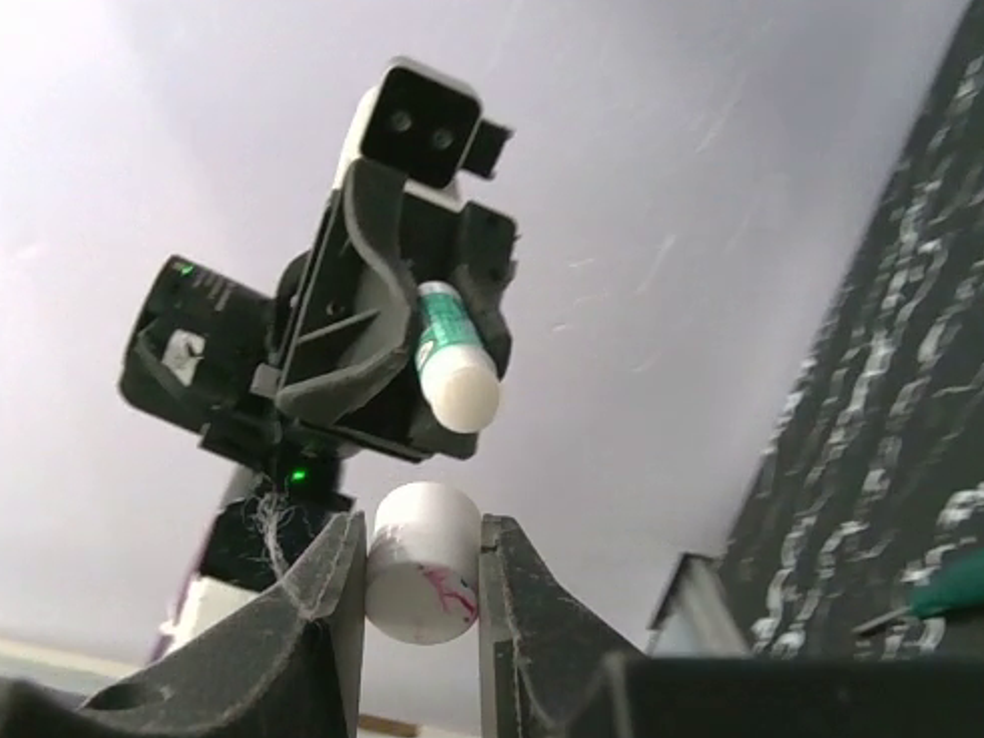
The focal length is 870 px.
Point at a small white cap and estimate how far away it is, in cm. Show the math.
Location: (459, 374)
Edge pixels: (440, 349), (485, 425)
Apparent size = √((485 − 440)² + (425 − 349)²) = 88 px
Real size ≈ 2.2 cm
Depth = focal length × real size ÷ apparent size = 870 × 2.2 ÷ 88 = 21.8 cm
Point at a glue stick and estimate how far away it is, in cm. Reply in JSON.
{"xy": [423, 540], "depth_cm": 14.4}
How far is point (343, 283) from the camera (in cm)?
30.7
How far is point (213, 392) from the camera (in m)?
0.382
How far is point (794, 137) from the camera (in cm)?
72.2
